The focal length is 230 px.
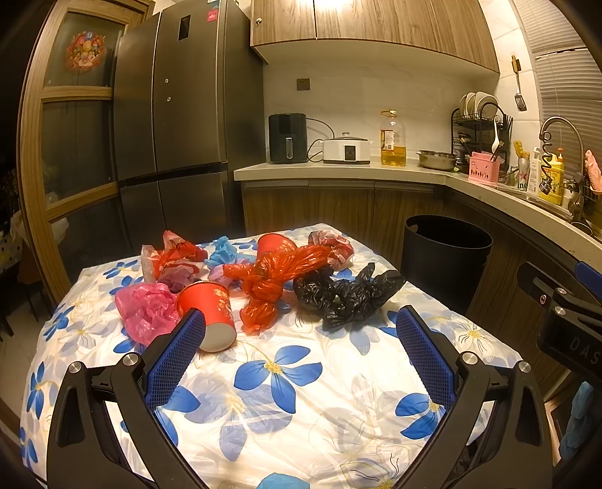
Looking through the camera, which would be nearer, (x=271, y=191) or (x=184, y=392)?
(x=184, y=392)

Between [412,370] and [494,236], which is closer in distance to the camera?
[412,370]

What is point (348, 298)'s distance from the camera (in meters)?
0.303

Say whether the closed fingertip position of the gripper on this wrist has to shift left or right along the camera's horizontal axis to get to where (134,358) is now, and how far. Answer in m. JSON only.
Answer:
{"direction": "left", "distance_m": 0.061}

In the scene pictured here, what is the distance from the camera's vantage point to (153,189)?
0.967m

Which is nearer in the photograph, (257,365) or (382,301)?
(257,365)

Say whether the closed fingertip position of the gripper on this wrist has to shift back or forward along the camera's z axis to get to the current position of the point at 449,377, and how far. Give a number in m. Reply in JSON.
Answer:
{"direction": "back", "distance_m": 0.072}

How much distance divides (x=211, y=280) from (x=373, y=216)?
833 millimetres

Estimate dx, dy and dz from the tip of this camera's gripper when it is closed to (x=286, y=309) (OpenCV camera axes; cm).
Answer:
(-1.9, 6.0, 21.1)

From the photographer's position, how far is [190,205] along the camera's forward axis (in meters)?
0.976

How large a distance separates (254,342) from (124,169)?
123.5cm

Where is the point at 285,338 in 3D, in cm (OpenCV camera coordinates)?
(-1.9, 12.2, 29.1)

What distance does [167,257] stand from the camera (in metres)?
0.320

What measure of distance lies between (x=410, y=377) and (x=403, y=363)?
23 mm

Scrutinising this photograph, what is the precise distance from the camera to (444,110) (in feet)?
3.905

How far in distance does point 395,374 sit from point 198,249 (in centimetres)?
37.9

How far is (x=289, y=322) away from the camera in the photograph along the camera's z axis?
1.051 ft

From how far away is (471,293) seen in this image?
1.371ft

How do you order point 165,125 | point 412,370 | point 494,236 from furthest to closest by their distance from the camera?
1. point 165,125
2. point 494,236
3. point 412,370

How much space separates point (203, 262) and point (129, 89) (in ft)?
3.766

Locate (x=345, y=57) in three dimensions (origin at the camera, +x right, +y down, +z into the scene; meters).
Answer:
(0.295, -1.217, 1.116)

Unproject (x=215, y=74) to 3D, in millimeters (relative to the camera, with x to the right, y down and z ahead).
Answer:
(-350, -712, 726)

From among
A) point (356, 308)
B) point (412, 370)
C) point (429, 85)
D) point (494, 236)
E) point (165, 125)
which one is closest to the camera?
point (412, 370)

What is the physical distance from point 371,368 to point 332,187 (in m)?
0.862

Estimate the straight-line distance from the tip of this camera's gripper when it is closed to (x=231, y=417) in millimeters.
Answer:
162

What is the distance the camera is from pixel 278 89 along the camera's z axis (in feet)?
4.307

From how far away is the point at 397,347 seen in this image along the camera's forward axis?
0.269m
